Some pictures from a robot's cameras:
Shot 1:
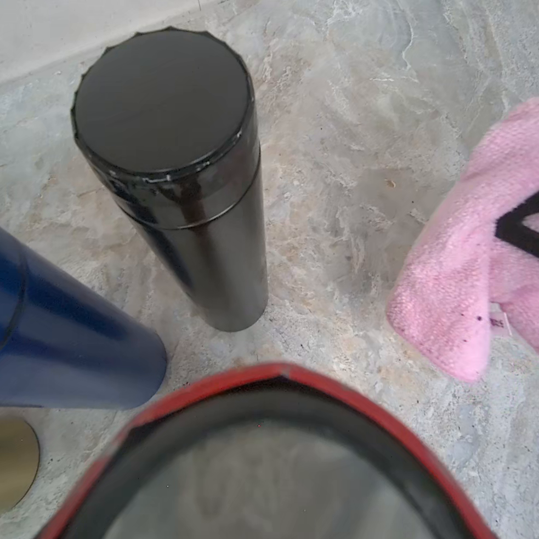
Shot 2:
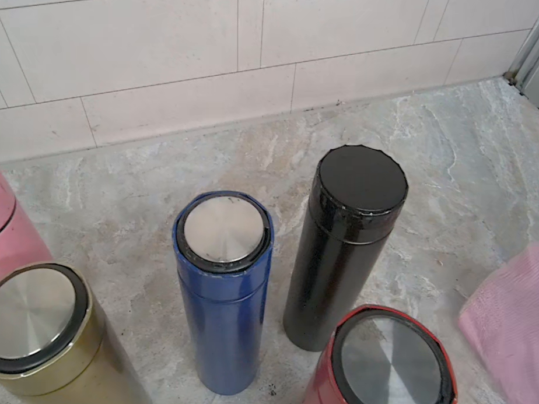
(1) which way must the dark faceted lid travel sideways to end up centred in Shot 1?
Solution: right
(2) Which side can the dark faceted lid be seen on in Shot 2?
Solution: right
